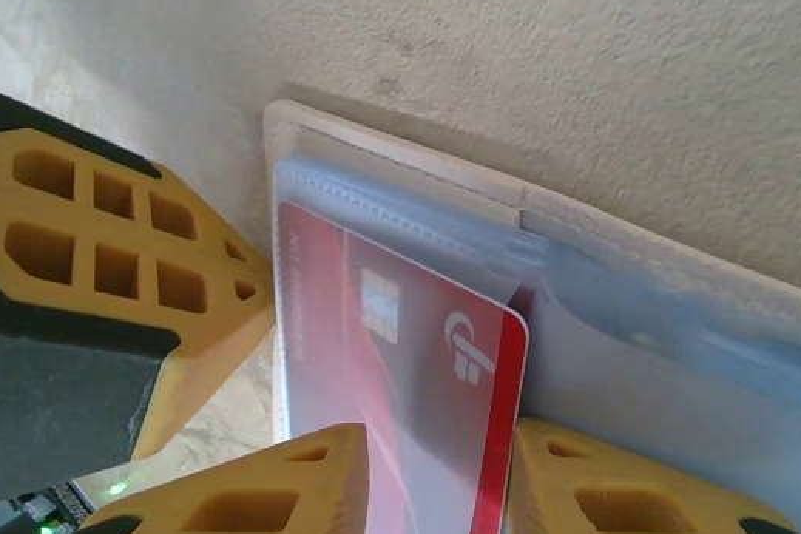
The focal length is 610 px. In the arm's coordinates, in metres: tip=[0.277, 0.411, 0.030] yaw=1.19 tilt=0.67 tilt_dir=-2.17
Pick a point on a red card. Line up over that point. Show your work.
Red card: at (395, 349)
Going straight down, the gripper lands at: (459, 431)
Gap right in the image ≈ -0.014 m
Gap up in the image ≈ 0.010 m
Image right, in the arm's axes = (cos(yaw), sin(yaw)) = (cos(1.19), sin(1.19)) = (0.372, 0.928)
Image up, in the arm's axes = (-sin(yaw), cos(yaw)) = (-0.928, 0.372)
Move = gap right × image right + gap up × image up = -0.014 × (0.372, 0.928) + 0.010 × (-0.928, 0.372) = (-0.014, -0.009) m
New position = tip + move = (0.277, 0.411) + (-0.014, -0.009) = (0.263, 0.402) m
Distance to move = √((-0.014)² + (-0.009)²) = 0.017 m
Lined up already (within 0.02 m)? 0.017 < 0.02, so yes
